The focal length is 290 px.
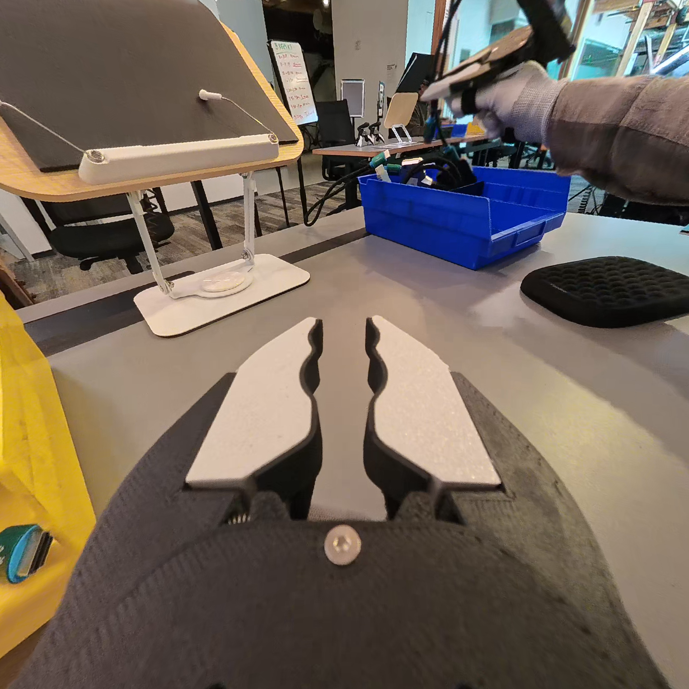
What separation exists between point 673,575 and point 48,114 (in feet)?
1.788

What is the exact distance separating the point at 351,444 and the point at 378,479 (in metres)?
0.149

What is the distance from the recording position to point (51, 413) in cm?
21.2

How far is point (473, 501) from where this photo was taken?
0.059 m

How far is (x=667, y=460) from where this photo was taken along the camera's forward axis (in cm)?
19.3

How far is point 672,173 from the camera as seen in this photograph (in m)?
0.308

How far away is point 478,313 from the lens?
344 millimetres

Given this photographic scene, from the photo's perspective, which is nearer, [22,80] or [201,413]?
[201,413]

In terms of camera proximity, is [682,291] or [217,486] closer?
[217,486]

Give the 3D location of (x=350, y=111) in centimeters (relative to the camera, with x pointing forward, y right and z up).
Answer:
(315.4, 6.5, 253.9)

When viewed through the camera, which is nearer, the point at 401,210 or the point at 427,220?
the point at 427,220

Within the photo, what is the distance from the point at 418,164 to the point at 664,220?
2495 mm

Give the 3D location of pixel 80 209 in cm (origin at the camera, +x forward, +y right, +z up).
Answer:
(157.1, -143.2, 73.4)

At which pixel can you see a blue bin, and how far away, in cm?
(466, 220), 40.2 cm

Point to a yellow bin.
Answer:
(33,466)

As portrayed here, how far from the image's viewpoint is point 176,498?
0.196 ft

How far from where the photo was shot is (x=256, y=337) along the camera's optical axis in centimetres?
33.3

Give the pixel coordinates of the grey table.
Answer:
(466, 373)

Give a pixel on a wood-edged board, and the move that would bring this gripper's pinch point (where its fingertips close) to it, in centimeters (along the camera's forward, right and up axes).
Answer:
(156, 123), offset (15.8, -19.6, 22.0)

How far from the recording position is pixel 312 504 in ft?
0.607

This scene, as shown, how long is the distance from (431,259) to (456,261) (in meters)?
0.041
